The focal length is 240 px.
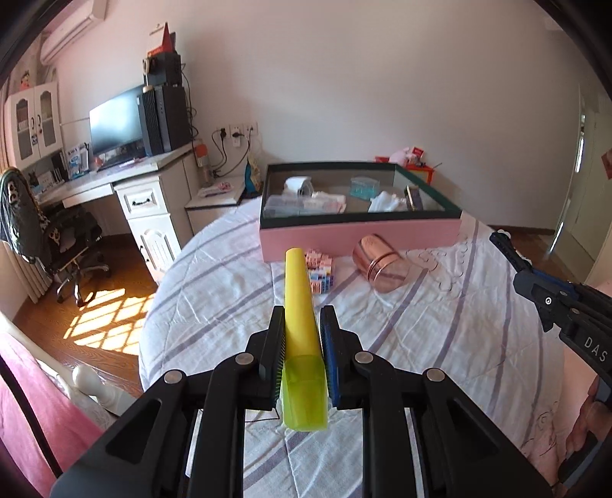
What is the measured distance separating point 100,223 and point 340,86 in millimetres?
2287

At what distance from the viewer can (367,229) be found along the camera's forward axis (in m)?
0.28

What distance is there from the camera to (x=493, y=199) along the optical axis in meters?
1.51

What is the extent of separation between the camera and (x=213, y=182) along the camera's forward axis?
1.34 meters

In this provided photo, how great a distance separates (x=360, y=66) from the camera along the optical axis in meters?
1.04

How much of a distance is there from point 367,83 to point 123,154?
161.7 centimetres

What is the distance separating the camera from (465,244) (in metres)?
0.30

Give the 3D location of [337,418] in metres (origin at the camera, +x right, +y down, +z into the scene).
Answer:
(0.026, 0.117, 0.135)

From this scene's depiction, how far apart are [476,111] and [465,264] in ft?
5.59

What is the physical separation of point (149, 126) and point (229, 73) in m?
0.56

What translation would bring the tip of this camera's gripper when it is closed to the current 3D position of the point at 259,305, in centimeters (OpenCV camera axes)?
(-4.2, 1.8, 9.9)

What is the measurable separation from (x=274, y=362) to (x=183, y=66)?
1.61 m

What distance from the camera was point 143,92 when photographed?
30.99 inches

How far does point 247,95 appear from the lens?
1138 mm

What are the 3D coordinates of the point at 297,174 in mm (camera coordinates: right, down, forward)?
(-7, -158, 460)

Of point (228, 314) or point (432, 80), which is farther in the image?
point (432, 80)

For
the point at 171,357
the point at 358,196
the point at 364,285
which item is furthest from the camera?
the point at 358,196

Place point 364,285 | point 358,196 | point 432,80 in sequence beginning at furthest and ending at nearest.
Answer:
point 432,80, point 358,196, point 364,285

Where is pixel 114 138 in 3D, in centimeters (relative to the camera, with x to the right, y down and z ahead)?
(-121.2, -73.9, 103.9)

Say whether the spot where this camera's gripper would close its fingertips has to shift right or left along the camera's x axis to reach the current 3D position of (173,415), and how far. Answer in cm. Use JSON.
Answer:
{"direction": "left", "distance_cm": 3.6}

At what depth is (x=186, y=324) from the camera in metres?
0.21

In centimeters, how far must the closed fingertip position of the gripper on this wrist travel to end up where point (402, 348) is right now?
11.4

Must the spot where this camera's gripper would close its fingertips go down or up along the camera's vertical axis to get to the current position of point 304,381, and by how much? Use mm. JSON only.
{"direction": "down", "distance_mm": 19}

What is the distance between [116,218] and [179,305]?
2061 millimetres

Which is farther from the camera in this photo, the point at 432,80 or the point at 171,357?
the point at 432,80

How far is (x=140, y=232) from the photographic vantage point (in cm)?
103.2

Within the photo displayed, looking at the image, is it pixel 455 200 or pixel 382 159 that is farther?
pixel 455 200
